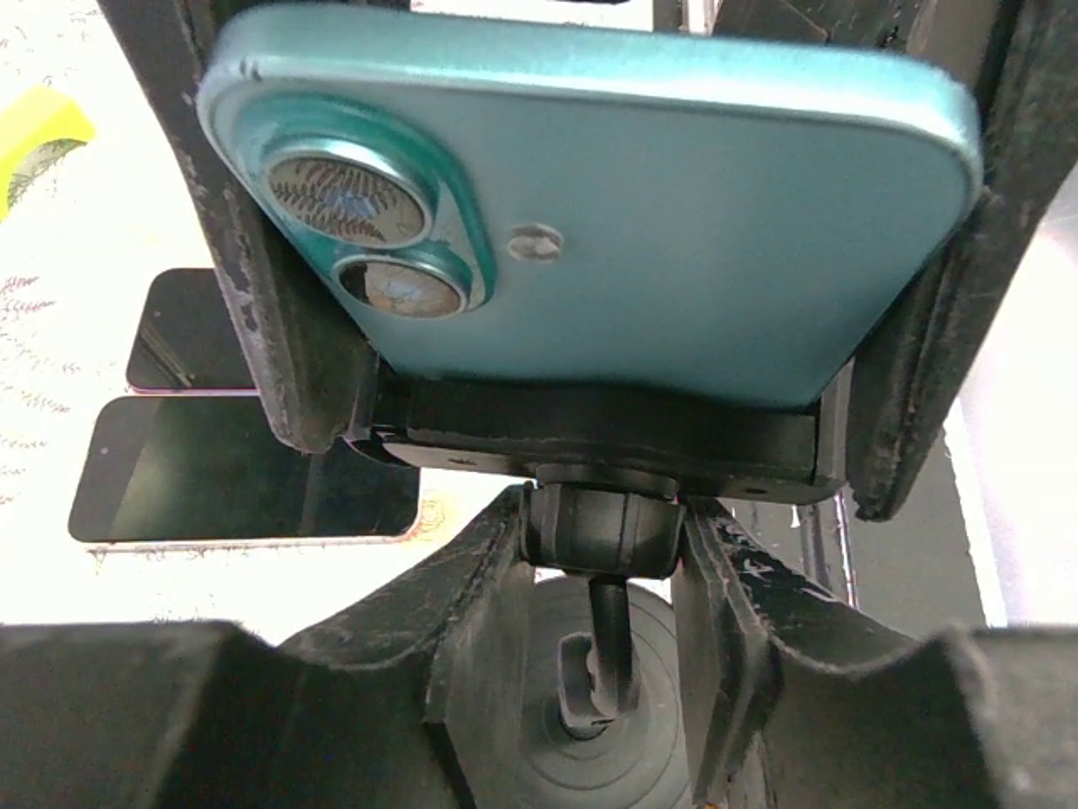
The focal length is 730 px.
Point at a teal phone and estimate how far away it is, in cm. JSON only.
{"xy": [632, 209], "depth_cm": 7.1}
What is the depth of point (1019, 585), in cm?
32.7
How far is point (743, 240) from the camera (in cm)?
7.4
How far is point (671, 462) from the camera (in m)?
0.11
